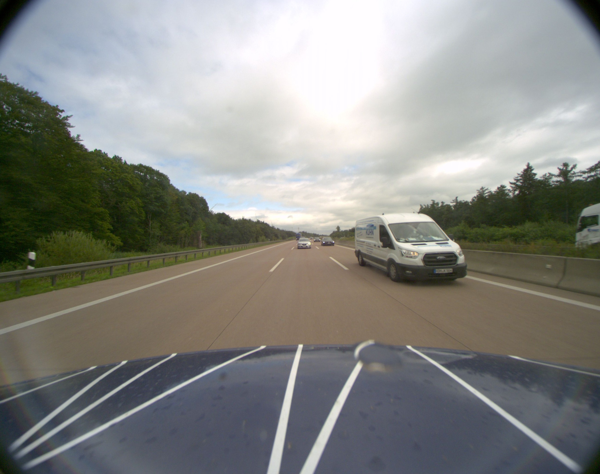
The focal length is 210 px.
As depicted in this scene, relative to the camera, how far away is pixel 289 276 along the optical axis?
882 cm

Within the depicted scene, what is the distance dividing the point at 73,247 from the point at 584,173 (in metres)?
113

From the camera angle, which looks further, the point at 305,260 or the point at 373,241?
the point at 305,260

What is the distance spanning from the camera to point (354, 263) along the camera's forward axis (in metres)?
12.2

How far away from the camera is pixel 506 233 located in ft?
158

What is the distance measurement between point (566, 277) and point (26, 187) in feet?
133

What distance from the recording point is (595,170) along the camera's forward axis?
60188 mm

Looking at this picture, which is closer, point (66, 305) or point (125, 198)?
point (66, 305)

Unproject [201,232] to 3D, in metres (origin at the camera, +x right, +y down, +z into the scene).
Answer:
(-37.79, -2.57, 79.79)

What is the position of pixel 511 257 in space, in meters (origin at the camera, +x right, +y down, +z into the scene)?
(6.95, 0.60, 6.96)

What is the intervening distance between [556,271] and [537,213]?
106784 mm

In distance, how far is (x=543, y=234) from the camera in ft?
132

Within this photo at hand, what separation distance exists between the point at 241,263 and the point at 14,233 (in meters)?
23.6

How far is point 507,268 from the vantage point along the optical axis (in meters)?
6.99

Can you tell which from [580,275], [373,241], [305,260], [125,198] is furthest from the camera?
[125,198]

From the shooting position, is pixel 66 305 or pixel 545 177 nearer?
pixel 66 305

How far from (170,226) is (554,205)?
125 meters

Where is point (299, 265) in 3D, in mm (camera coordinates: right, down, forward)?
(-74, 1527, 12325)

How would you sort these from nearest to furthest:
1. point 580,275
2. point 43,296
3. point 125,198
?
point 580,275 < point 43,296 < point 125,198

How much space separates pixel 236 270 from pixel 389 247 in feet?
25.5

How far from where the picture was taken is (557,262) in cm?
565

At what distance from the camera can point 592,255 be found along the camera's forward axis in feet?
19.5

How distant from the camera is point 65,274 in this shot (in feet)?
25.7
